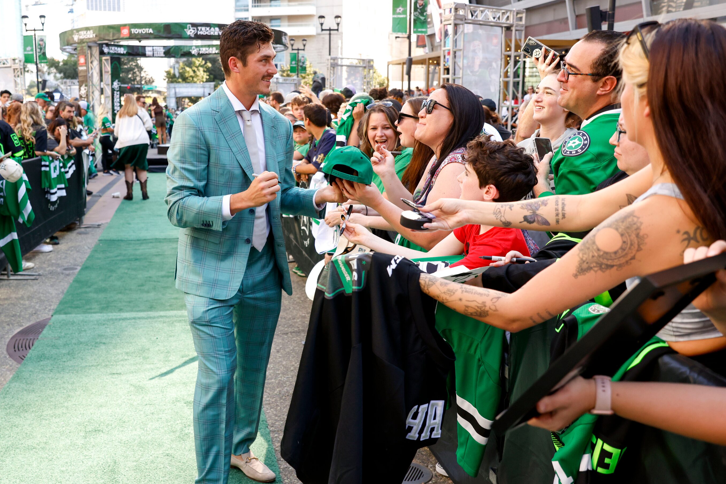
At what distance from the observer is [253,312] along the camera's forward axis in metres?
3.11

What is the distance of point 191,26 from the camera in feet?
86.8

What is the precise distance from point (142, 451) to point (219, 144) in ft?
5.96

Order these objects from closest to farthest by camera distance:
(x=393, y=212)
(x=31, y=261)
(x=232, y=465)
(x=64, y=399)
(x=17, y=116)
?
(x=393, y=212), (x=232, y=465), (x=64, y=399), (x=31, y=261), (x=17, y=116)

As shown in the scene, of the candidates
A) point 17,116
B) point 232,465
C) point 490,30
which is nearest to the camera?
point 232,465

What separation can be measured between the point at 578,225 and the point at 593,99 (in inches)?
50.3

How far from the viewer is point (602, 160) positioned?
2.69 metres

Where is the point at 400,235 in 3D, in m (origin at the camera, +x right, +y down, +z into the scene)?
(0.22, -0.04, 3.53)

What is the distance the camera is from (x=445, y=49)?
16.6 meters

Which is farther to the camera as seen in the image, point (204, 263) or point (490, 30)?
point (490, 30)

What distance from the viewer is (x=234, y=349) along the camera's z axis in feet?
9.66

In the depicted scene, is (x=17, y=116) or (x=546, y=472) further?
(x=17, y=116)

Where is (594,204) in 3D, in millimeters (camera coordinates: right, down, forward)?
(753, -124, 1992)

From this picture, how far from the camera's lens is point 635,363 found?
5.02ft

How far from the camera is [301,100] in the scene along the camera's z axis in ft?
28.5

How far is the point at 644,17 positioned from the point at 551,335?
2474 cm

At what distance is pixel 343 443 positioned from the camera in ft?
6.74

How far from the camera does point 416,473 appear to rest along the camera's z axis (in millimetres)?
3339

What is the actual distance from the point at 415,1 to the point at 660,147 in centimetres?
3009

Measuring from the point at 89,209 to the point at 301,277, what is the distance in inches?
262

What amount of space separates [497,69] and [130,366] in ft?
46.4

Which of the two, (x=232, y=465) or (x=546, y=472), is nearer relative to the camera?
(x=546, y=472)

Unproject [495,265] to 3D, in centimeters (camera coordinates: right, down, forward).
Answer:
(46, 8, 213)
